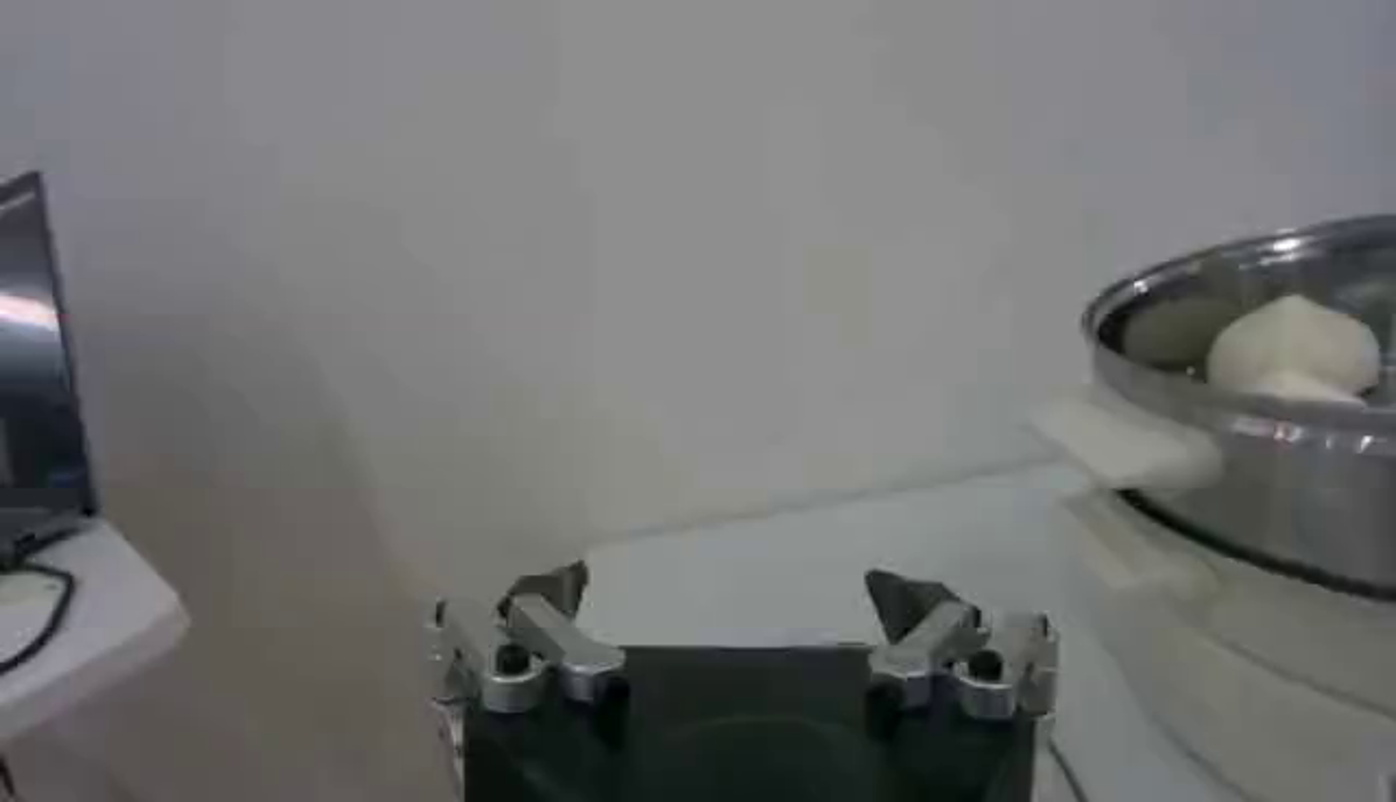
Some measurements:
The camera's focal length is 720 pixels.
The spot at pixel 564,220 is 327 millimetres above the work surface.
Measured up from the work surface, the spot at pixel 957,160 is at 289 millimetres.
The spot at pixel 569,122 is 405 millimetres above the work surface.
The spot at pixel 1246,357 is 171 millimetres above the work surface.
